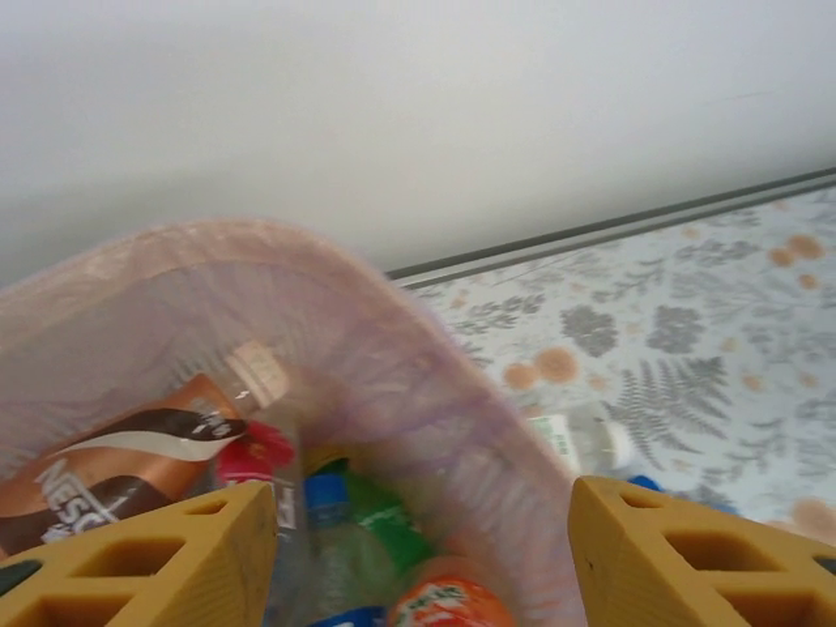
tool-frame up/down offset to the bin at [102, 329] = Down by 0.029 m.
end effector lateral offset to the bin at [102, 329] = Left by 0.137 m.
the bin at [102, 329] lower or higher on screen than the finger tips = Higher.
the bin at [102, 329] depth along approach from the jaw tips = 0.125 m.
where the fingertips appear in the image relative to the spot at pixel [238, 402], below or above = Below.
